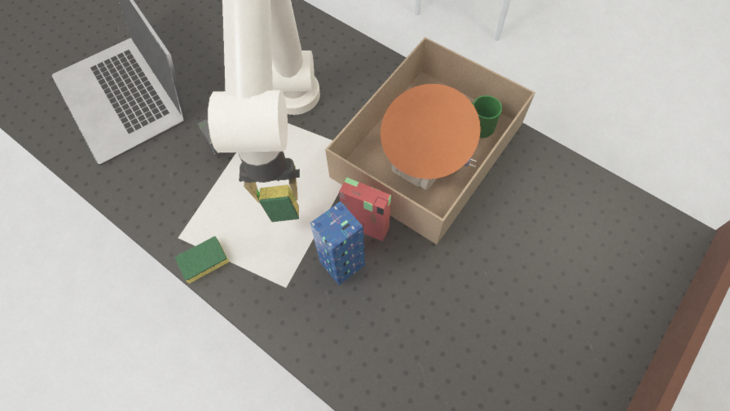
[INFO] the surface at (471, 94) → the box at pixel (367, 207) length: 1.6 ft
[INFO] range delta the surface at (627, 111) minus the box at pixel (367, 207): 3.5 ft
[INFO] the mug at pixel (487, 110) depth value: 4.1 ft
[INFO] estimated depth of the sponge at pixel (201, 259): 3.6 ft
